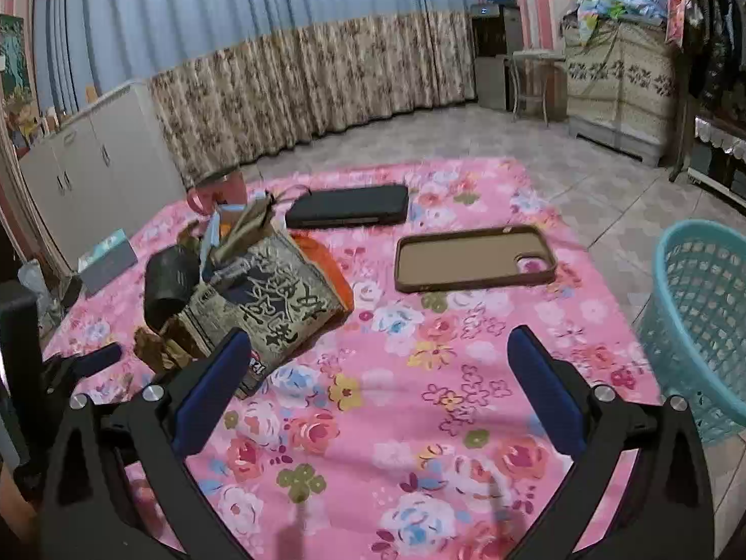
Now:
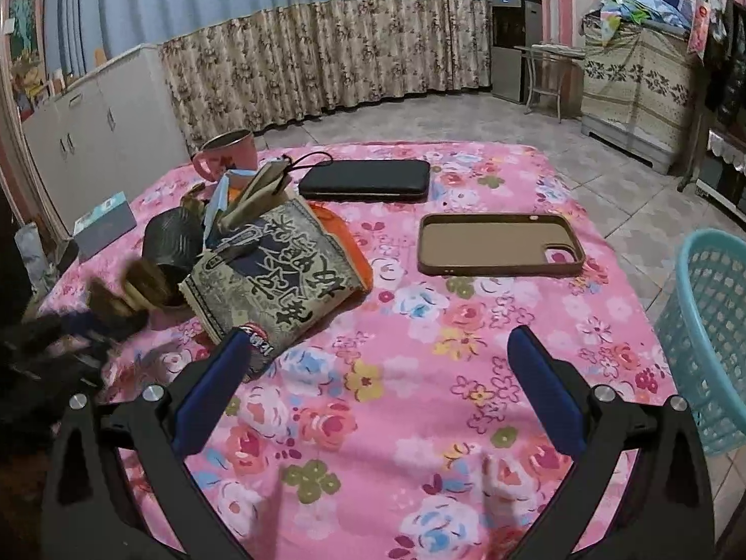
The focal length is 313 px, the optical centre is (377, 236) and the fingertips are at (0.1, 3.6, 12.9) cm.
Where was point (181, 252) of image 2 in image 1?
[180, 285]
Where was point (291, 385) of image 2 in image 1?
[283, 399]
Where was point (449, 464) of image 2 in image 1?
[423, 464]
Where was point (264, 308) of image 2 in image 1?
[255, 332]
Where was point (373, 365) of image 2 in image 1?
[353, 378]
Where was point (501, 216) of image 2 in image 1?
[475, 232]
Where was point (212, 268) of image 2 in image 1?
[207, 299]
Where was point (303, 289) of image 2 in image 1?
[288, 313]
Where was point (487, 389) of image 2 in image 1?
[457, 395]
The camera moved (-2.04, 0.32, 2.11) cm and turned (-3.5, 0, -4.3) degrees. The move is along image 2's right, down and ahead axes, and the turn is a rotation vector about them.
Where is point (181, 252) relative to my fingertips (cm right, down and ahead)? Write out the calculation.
Match in image 1: (180, 285)
Lens distortion: too large to triangulate
Depth by eye ≈ 22.1 cm
Right of the camera ≈ -16.2 cm
Down from the camera ≈ 1.3 cm
From the fingertips = (right, down, depth) - fingertips = (-16.2, 1.3, 22.1) - (0.1, 3.6, 12.9) = (-16.3, -2.3, 9.2) cm
Would closing now pinch that exact spot? no
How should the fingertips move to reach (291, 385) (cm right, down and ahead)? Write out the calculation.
Match in image 1: (283, 399)
Lens distortion: too large to triangulate
Depth by eye ≈ 17.3 cm
Right of the camera ≈ -5.3 cm
Down from the camera ≈ 9.2 cm
From the fingertips = (right, down, depth) - fingertips = (-5.3, 9.2, 17.3) - (0.1, 3.6, 12.9) = (-5.4, 5.6, 4.4) cm
Would closing now pinch that exact spot? no
